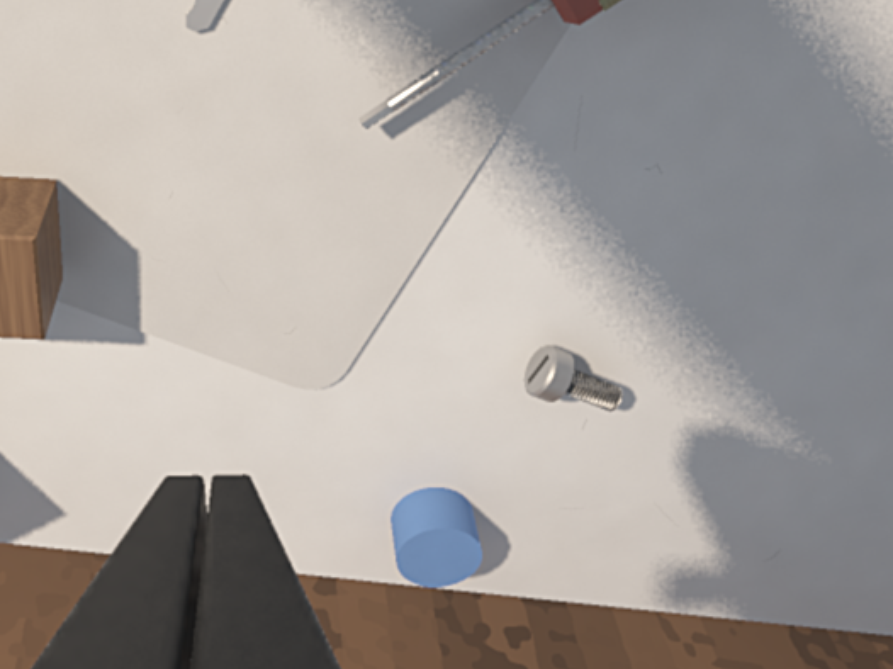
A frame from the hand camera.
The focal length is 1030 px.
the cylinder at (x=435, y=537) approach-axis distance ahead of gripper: 18 centimeters
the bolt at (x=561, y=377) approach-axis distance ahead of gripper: 18 centimeters
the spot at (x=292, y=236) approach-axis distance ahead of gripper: 20 centimeters
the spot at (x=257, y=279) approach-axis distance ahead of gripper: 20 centimeters
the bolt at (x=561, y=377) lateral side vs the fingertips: right
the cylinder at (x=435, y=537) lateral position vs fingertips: right by 7 centimeters
